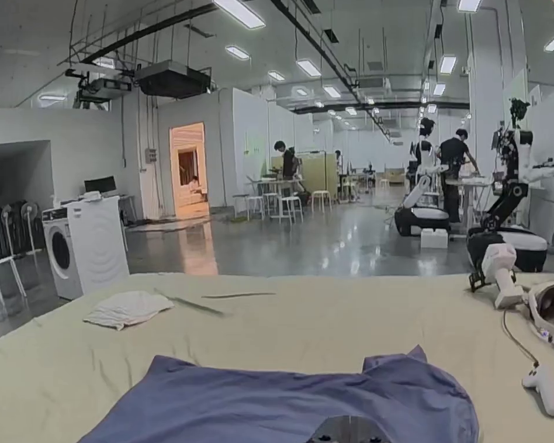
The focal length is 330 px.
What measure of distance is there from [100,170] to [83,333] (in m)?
7.979

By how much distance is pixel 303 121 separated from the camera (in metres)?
8.180

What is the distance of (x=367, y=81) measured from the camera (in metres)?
8.302

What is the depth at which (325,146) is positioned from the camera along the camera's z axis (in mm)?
8066

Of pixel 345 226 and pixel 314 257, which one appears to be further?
pixel 345 226

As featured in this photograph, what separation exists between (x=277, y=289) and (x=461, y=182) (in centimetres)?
324.9

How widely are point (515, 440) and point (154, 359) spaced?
73.3cm

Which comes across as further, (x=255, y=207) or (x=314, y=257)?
(x=255, y=207)

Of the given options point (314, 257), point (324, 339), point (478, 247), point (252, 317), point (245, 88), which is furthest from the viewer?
point (245, 88)

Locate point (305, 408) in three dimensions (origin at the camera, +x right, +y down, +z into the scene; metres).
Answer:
(0.039, 0.321, 0.510)

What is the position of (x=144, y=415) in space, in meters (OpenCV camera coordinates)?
(-0.264, 0.338, 0.518)

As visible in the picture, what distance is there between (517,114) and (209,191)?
275.49 inches

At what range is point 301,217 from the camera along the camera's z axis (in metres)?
6.578

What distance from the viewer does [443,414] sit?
0.416 m

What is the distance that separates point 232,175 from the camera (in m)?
7.885

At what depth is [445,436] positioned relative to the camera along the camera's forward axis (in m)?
0.369

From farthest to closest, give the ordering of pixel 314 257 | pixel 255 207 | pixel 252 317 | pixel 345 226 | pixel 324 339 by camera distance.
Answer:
pixel 255 207, pixel 345 226, pixel 314 257, pixel 252 317, pixel 324 339

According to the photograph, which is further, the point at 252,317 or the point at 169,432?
the point at 252,317

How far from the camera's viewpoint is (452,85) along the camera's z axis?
7.346 meters

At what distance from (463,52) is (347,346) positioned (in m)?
8.053

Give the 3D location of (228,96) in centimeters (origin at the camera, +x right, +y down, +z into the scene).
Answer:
(-125.2, -298.8, 773.0)

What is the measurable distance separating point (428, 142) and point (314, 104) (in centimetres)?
482.7

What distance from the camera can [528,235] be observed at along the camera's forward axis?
2.246 metres
